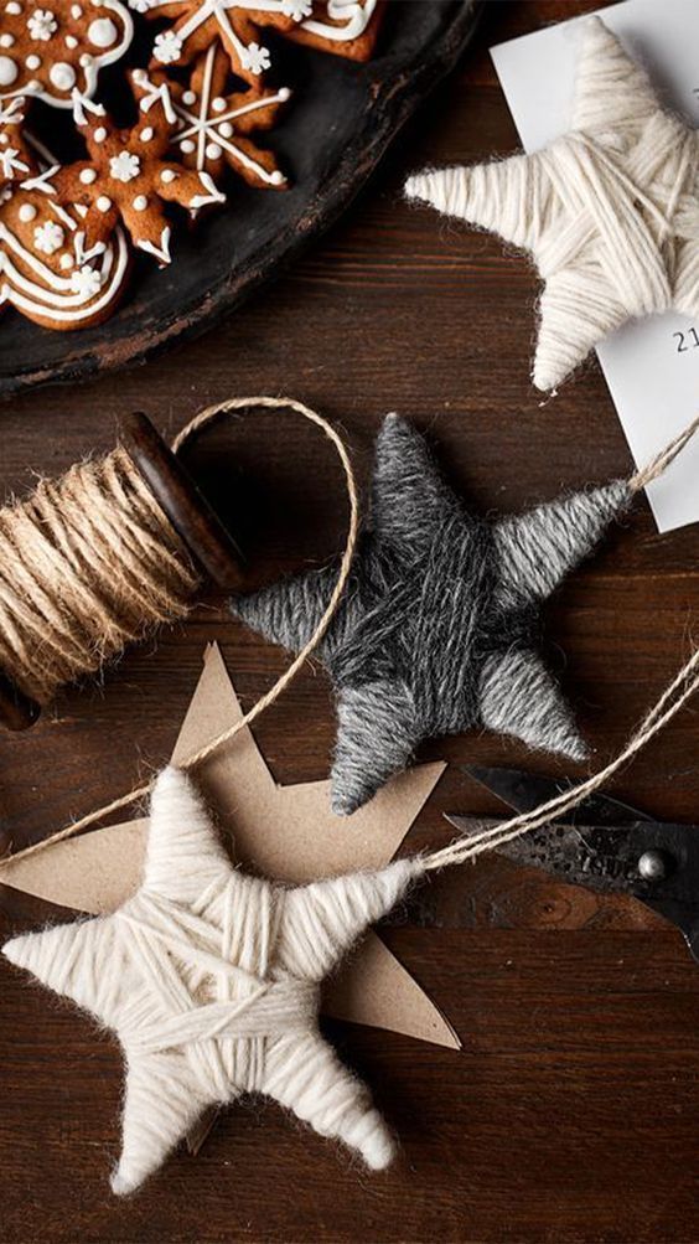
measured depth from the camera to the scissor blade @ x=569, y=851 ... 0.65m
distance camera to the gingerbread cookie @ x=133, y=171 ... 0.63m
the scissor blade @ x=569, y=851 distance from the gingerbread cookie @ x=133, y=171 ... 0.27m
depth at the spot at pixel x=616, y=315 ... 0.64m
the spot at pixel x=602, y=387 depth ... 0.66m
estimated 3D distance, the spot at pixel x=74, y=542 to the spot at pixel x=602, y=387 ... 0.19m
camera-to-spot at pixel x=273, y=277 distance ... 0.65m
